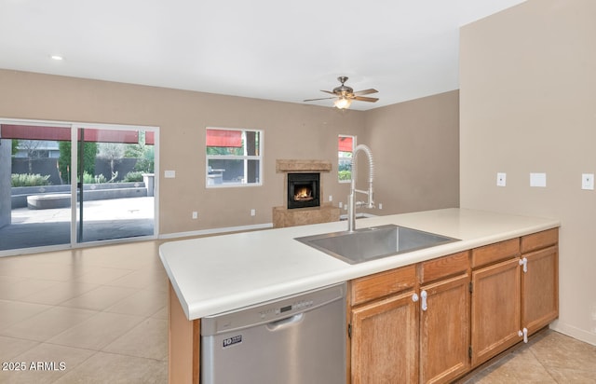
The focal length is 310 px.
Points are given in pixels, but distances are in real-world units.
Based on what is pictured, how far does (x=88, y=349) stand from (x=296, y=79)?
4214mm

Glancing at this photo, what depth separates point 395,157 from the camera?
6.84m

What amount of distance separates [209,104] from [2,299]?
13.1 ft

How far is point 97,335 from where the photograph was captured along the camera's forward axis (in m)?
2.31

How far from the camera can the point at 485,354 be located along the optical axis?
1787 mm

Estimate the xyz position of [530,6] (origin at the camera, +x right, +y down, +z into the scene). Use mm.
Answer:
(1859, -1479, 2441)

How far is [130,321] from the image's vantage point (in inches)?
99.7

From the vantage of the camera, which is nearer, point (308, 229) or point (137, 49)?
point (308, 229)

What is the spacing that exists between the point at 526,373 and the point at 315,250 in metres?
1.61

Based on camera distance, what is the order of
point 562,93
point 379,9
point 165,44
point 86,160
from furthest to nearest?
point 86,160 → point 165,44 → point 379,9 → point 562,93

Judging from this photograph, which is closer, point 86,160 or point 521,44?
point 521,44

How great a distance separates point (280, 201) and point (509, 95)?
4532mm

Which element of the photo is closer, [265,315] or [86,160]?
[265,315]

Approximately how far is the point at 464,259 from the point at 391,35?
2574mm

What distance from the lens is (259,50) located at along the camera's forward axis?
3.66 metres

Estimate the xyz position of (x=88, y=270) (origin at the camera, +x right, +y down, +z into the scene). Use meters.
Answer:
(-2.57, 0.96, 3.73)

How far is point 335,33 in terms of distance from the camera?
3182mm

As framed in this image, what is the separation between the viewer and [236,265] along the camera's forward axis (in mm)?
1271

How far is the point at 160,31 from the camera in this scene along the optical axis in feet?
10.2

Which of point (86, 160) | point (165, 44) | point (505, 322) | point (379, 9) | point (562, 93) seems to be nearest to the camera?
point (505, 322)

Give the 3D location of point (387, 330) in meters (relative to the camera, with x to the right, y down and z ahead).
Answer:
(0.40, 0.62, 1.37)

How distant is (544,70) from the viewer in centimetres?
237

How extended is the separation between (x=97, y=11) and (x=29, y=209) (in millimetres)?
3333
